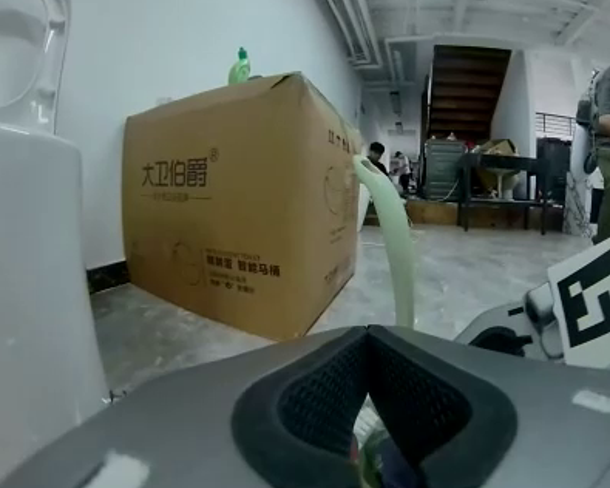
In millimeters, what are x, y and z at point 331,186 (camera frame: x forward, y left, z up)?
(628, -69, 159)

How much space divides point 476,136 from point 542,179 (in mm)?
2336

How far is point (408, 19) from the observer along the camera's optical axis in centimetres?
206.6

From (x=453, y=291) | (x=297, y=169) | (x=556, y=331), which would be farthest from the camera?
(x=453, y=291)

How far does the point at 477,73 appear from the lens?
243.3 cm

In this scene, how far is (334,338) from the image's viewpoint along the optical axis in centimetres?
10.0

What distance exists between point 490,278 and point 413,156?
4284 mm

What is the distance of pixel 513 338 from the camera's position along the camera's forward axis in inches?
5.49

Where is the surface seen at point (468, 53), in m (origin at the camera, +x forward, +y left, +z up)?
(2.229, -2.320, 2.903)

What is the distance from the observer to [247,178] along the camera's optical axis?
54.9cm

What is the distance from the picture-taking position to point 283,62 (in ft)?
5.279

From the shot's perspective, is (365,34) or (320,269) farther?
(365,34)

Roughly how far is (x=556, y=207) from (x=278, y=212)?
10.619 feet

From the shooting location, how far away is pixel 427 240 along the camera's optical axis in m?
1.724

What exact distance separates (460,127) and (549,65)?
198.9 cm

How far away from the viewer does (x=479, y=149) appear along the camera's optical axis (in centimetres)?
227.4

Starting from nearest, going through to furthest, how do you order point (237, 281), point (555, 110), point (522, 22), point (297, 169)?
point (297, 169) → point (237, 281) → point (522, 22) → point (555, 110)

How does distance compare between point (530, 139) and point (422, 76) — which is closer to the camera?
point (530, 139)

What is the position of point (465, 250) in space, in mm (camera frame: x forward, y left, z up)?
(1330, -1064, -75)

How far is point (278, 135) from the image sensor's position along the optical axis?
49.6cm

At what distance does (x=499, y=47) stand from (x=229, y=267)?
4.106m

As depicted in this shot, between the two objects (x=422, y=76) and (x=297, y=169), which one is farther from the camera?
(x=422, y=76)

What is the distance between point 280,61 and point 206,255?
5.675ft
